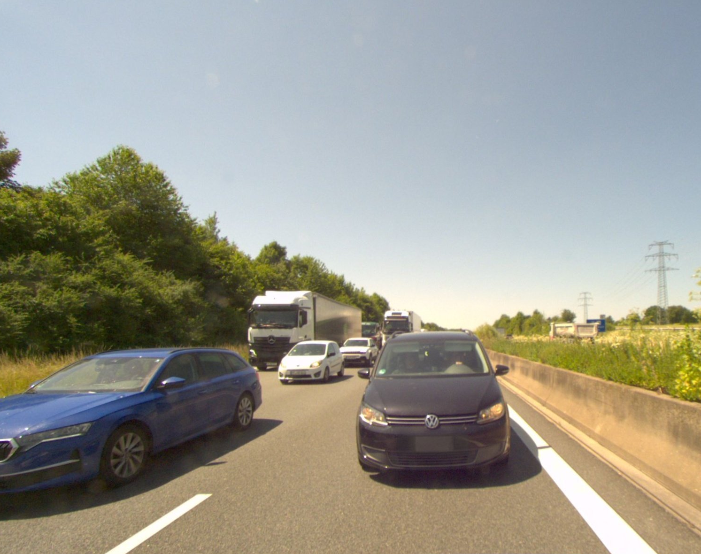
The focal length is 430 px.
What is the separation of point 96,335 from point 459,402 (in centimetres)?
2272

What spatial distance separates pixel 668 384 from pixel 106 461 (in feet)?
21.2

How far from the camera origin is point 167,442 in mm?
5599

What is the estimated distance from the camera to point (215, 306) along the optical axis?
119 feet

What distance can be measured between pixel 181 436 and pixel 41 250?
24117 mm

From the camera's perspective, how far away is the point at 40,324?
21578mm

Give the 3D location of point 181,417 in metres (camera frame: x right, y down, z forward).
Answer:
(-2.13, 1.85, 5.89)

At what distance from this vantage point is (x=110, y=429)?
4877 mm

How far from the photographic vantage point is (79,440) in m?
4.60

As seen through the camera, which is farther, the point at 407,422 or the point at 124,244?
the point at 124,244

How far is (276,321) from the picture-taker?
23341 millimetres

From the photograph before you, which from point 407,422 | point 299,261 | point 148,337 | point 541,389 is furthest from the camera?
point 299,261

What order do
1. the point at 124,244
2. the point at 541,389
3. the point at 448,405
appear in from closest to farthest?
the point at 448,405
the point at 541,389
the point at 124,244

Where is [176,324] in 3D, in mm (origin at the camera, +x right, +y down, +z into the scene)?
(-10150, 3088, 28401)

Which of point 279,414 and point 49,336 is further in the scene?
point 49,336

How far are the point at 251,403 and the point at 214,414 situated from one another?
1.13 metres

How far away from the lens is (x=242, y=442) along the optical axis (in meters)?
7.15

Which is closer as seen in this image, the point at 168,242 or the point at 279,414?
the point at 279,414

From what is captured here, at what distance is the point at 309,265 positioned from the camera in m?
78.2

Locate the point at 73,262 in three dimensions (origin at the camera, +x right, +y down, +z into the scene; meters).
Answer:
(-13.63, -0.49, 25.35)

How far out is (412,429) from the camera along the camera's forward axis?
399 centimetres

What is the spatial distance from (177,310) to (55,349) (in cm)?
834

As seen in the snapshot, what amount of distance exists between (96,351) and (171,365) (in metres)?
19.2
